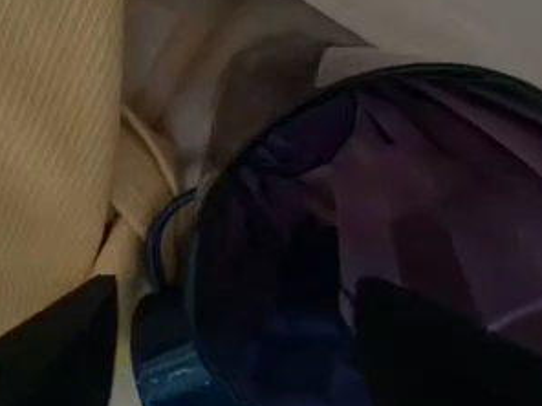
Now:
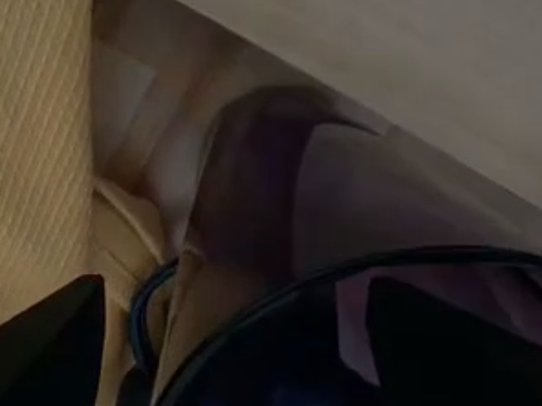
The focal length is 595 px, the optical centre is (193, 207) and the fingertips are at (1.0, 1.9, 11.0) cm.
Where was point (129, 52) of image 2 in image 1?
out of view
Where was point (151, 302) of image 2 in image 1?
[165, 231]
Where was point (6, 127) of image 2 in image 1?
[49, 44]
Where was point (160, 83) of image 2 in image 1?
[181, 28]
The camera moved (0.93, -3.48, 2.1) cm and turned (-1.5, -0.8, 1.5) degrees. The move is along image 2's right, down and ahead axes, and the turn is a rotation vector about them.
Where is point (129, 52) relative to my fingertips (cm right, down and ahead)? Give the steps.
In image 1: out of view, so can't triangulate
Depth ≈ 22.4 cm
Right of the camera = (x - centre x) × depth / focal length = (129 - 193) × 22.4 / 595 = -2.4 cm
Down from the camera = (y - centre y) × depth / focal length = (52 - 207) × 22.4 / 595 = -5.8 cm
From the fingertips = (right, down, depth) - fingertips = (-2.4, -5.8, 22.4) - (1.0, 1.9, 11.0) = (-3.4, -7.7, 11.4) cm
If I closed now, would that point be between the fingertips? no
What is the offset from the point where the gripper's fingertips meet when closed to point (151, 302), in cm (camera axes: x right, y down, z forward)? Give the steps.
In image 1: (165, 231)
Lens distortion: small
Without the rotation = (165, 231) rotated by (1.5, 0.8, -1.5) degrees = (174, 216)
Parallax in y = 216 - 302 = -86 px
Pixels from centre = 216 - 207 = 9 px
Depth = (focal length × move down - pixels from centre × move ahead) / parallax = (595 × (-3.48) - 9 × 2.1) / (-86) = (-2070.6 - 18.9) / (-86) = -2089.5 / (-86) = 24.3 cm
Right of the camera = (x - centre x) × depth / focal length = (151 - 193) × 24.3 / 595 = -1.7 cm
Down from the camera = (y - centre y) × depth / focal length = (302 - 207) × 24.3 / 595 = 3.9 cm
From the fingertips = (right, down, depth) - fingertips = (-1.7, 3.9, 24.3) - (1.0, 1.9, 11.0) = (-2.7, 2.0, 13.3) cm
If I closed now, would that point be between the fingertips? no
